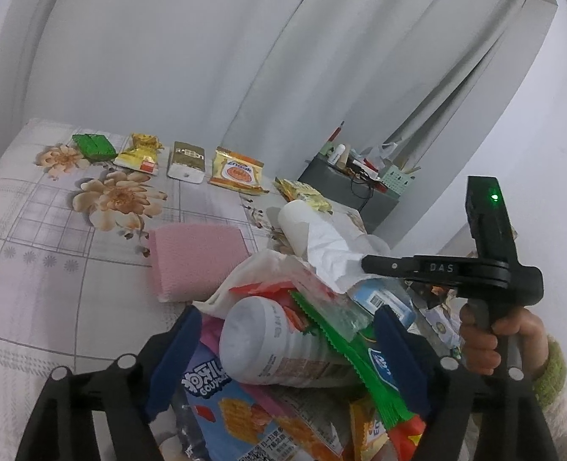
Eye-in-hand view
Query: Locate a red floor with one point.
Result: red floor not visible
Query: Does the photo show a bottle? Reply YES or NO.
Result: YES
